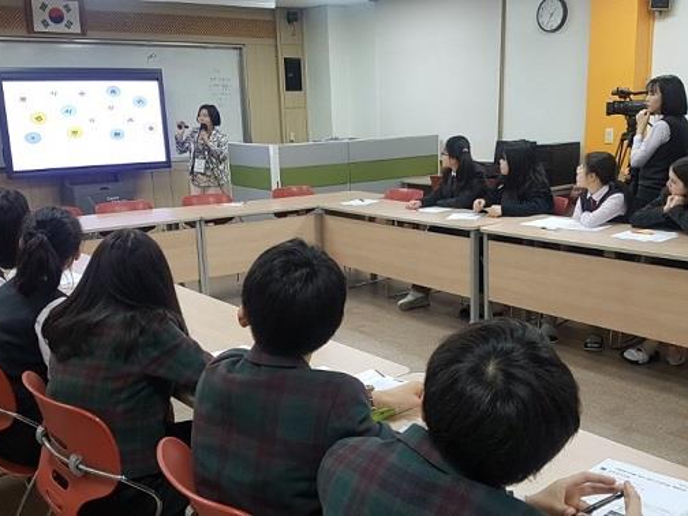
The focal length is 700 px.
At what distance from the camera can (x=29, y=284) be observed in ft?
6.81

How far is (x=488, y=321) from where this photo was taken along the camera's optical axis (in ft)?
3.44

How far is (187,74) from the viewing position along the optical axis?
8.30m

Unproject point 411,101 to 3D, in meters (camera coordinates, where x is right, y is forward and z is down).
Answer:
(0.83, 8.54, -1.91)

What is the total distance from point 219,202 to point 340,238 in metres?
1.16

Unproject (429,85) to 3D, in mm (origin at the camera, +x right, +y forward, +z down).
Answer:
(1015, 8270, -2051)

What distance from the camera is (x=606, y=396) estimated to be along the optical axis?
3481mm

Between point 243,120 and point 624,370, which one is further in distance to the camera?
point 243,120

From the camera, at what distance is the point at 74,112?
7471 mm

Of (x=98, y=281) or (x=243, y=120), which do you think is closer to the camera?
(x=98, y=281)

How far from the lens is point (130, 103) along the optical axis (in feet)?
25.5

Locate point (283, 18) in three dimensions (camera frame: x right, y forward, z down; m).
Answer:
(-0.77, 8.93, -3.05)

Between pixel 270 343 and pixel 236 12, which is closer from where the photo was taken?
pixel 270 343

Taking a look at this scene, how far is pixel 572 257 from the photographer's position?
12.4 ft

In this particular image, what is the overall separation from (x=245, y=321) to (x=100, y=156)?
22.5 feet

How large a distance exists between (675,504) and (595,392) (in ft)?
7.72

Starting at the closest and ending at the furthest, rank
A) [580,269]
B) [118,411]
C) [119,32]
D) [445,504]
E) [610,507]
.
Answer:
1. [445,504]
2. [610,507]
3. [118,411]
4. [580,269]
5. [119,32]

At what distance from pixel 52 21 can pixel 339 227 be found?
4124mm

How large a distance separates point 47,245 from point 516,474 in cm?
165

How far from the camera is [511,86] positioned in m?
7.33

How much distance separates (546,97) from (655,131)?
3.07 metres

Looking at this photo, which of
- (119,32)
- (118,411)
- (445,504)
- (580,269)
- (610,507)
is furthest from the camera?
(119,32)

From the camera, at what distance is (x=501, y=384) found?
932 mm
